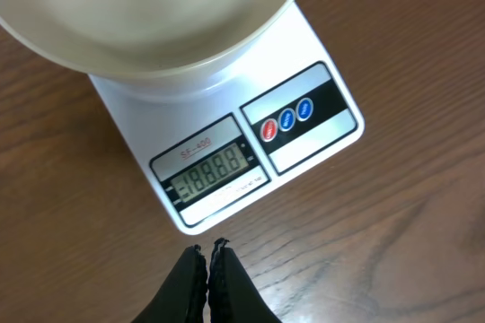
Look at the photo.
The scale display at [226, 162], length end to end? Use cm. 5.1
Tell me how wide the scale display at [226, 162] is. Use cm. 1.8
Say the depth of the scale display at [226, 162]. Use cm. 20.1
